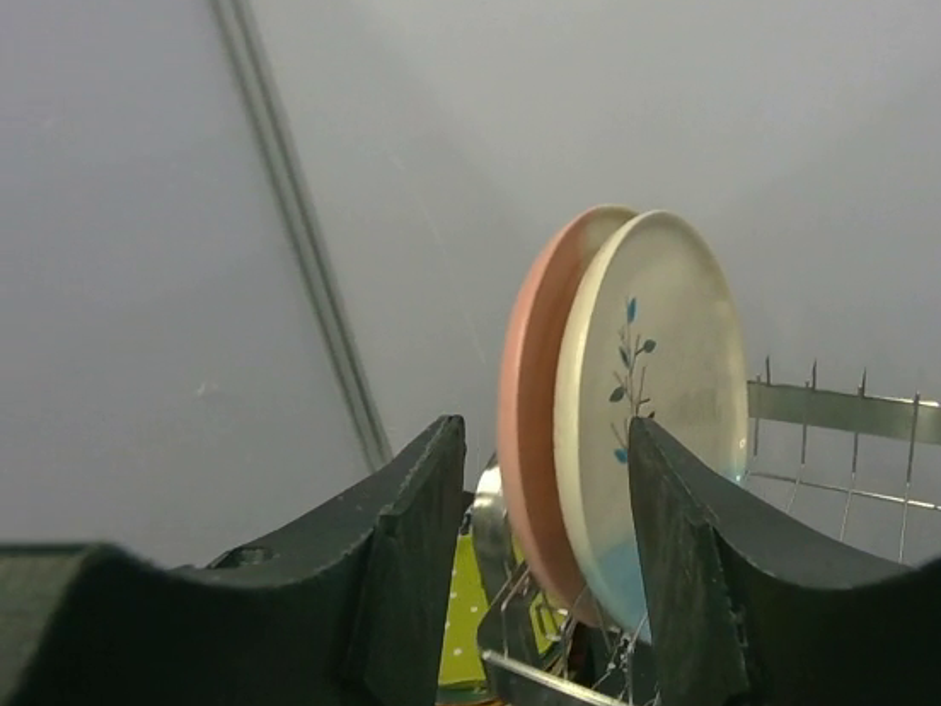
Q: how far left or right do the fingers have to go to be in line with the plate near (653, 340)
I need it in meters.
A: Right by 0.051 meters.
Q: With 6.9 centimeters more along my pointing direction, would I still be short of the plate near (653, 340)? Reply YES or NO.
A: YES.
